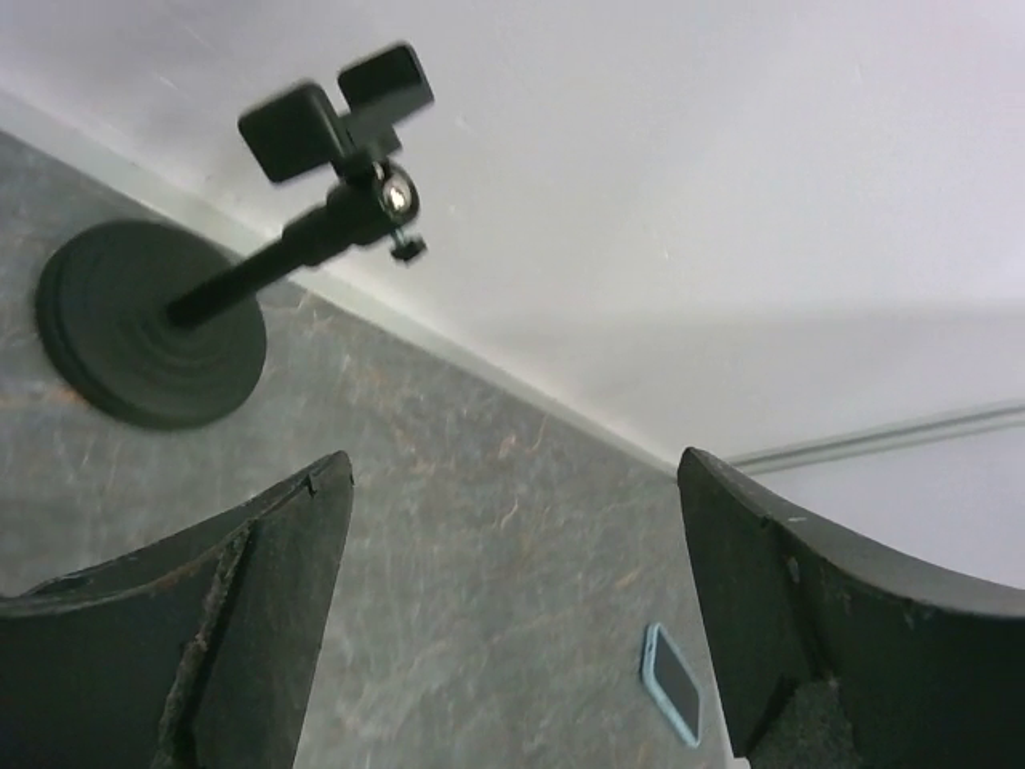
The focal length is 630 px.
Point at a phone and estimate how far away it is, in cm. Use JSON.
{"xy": [667, 676], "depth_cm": 72.0}
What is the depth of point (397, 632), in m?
0.41
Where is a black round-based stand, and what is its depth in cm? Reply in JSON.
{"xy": [157, 375], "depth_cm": 30.7}
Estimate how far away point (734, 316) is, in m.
0.57
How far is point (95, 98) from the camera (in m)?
0.31
